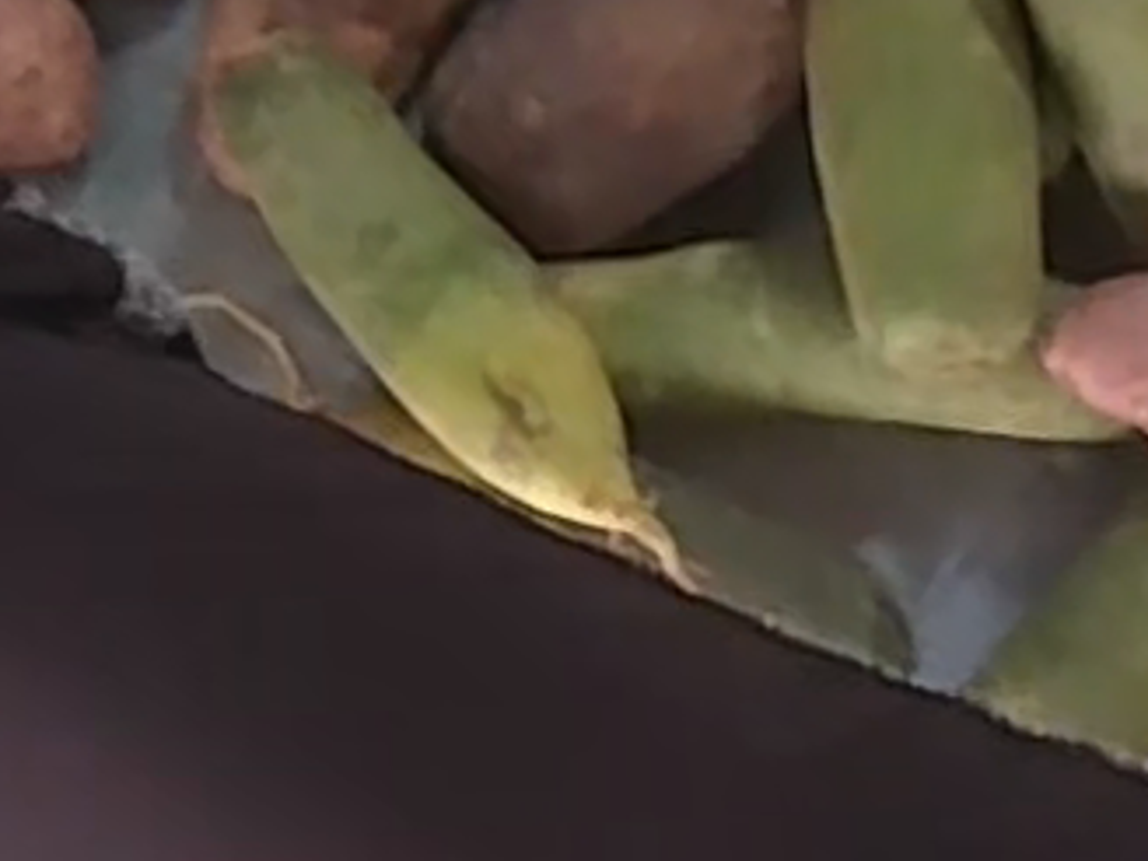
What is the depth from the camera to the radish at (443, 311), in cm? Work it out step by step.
Edges: (231, 60), (676, 579)
Real span across the line of sight ≈ 19.4 cm
Apparent span = √((676 - 231)² + (579 - 60)²) = 684 px
Focal length ≈ 2200 px
Depth = focal length · real span / apparent span = 2200 · 19.4 / 684 = 62.4 cm
